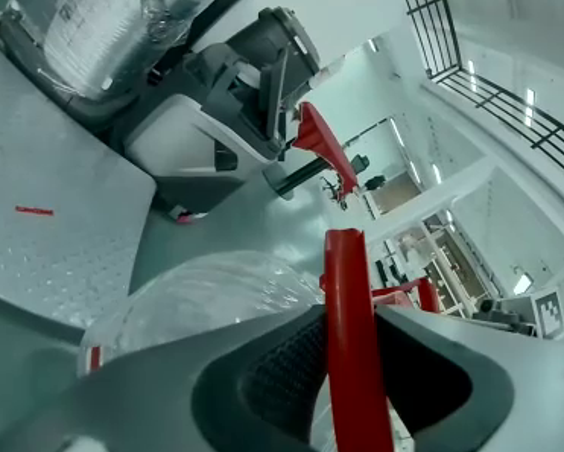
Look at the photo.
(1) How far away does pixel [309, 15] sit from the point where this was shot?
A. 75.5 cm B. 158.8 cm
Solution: B
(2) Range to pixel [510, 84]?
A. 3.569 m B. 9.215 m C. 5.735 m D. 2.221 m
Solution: A
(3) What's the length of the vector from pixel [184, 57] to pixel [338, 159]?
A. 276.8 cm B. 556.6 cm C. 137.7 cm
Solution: C
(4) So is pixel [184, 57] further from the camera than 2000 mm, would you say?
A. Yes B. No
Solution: B
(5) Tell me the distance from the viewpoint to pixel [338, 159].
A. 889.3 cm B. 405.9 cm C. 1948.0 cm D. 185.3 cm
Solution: D
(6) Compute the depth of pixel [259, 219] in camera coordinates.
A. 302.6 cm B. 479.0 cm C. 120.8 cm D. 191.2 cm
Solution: D
